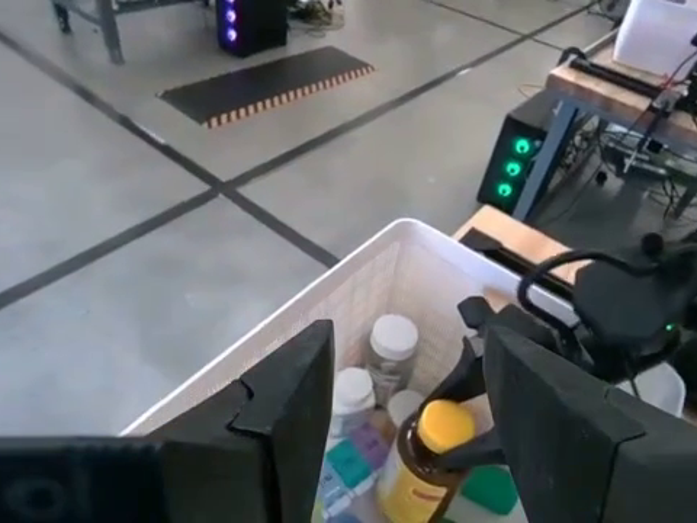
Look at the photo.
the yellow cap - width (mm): 47
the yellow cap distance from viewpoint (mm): 397
